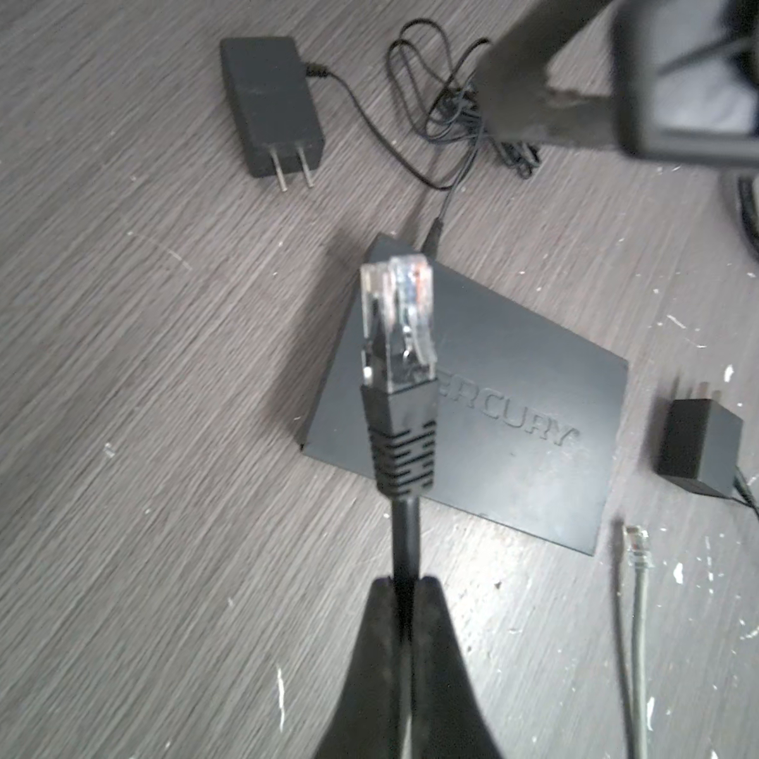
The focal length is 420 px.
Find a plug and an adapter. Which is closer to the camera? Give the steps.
Plug: pixel (697, 462), depth ≈ 25.3 cm
Adapter: pixel (275, 114), depth ≈ 19.2 cm
Compare the depths: 19.2 < 25.3
Closer: adapter
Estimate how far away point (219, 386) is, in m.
0.193
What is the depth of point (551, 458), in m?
0.218
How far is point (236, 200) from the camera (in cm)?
20.6
